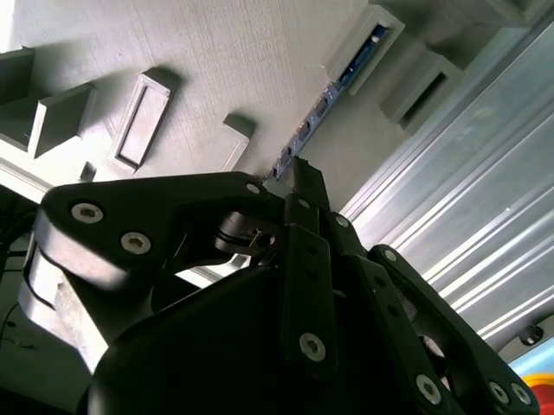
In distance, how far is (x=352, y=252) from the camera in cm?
11.4

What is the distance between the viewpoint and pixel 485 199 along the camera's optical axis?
0.214 metres

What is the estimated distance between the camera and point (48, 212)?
0.071 metres

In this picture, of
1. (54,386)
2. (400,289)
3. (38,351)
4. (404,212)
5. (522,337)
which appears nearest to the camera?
(400,289)

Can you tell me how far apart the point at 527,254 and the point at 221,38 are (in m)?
0.241

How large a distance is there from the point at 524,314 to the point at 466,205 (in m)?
0.117

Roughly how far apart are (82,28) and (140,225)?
0.149 metres

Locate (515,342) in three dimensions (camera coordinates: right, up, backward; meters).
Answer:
(0.184, -0.106, -0.261)

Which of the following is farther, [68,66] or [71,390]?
[71,390]

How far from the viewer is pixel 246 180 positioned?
121 millimetres

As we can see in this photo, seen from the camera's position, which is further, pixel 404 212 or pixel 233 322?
pixel 404 212

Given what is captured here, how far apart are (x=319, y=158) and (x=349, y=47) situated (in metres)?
0.068

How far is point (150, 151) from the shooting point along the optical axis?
0.681ft

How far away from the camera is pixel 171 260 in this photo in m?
0.101

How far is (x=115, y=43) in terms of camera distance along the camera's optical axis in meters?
0.176

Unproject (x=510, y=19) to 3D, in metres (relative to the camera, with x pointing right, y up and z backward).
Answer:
(0.088, 0.069, -0.127)

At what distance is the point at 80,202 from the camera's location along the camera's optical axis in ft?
0.257

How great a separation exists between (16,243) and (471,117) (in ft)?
4.182

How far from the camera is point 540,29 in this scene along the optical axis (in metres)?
0.165

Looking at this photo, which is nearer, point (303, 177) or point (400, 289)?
point (400, 289)

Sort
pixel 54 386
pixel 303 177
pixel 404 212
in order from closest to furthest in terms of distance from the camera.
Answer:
pixel 303 177 < pixel 404 212 < pixel 54 386

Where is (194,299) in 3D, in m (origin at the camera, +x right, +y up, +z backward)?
(-0.018, -0.021, -0.074)

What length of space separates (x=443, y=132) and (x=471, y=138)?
0.017 m
